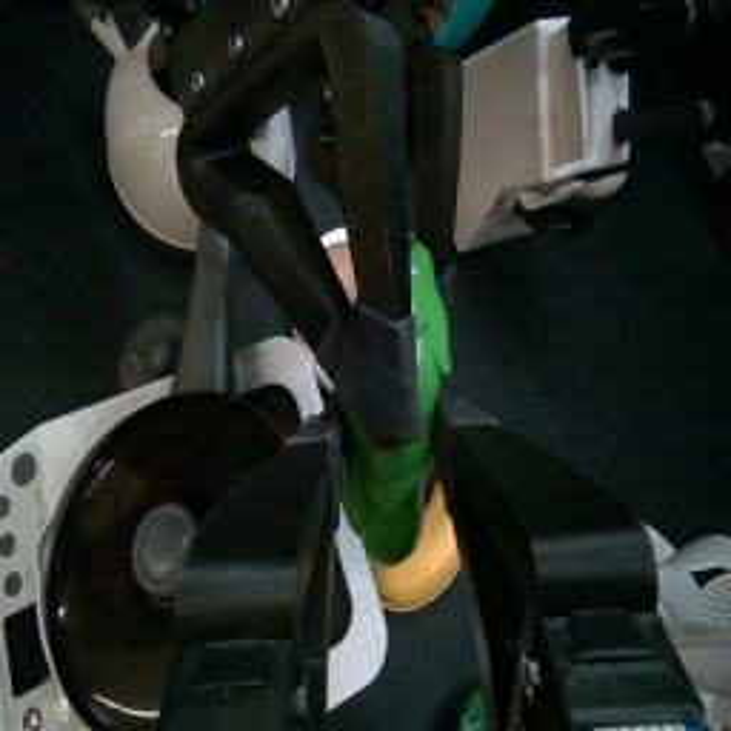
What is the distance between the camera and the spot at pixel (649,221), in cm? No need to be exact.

40cm

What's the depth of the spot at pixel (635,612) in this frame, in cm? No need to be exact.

7cm

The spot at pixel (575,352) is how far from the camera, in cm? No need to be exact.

34cm

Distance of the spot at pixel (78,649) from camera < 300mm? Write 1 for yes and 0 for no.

1

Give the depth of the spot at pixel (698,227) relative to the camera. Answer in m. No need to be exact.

0.42m

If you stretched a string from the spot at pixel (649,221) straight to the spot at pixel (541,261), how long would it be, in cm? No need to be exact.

13cm

